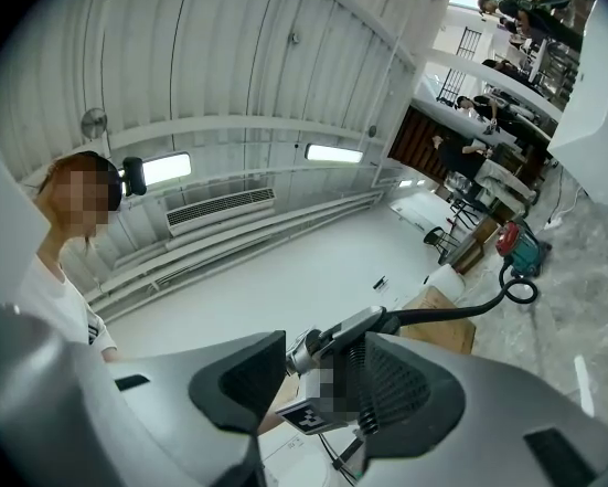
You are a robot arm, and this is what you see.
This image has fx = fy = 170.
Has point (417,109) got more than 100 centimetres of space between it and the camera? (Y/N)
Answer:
Y
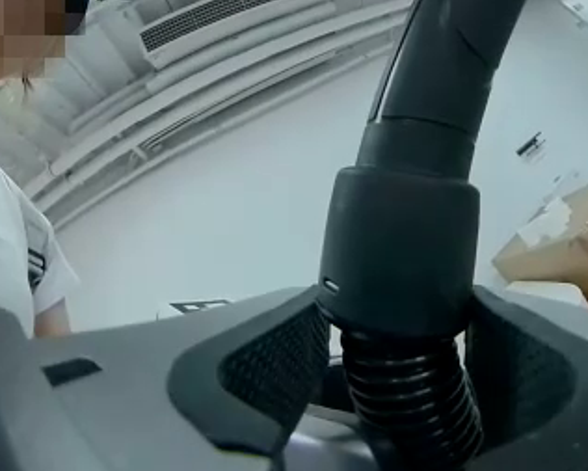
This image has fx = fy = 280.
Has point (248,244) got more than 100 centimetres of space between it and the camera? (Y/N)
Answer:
Y
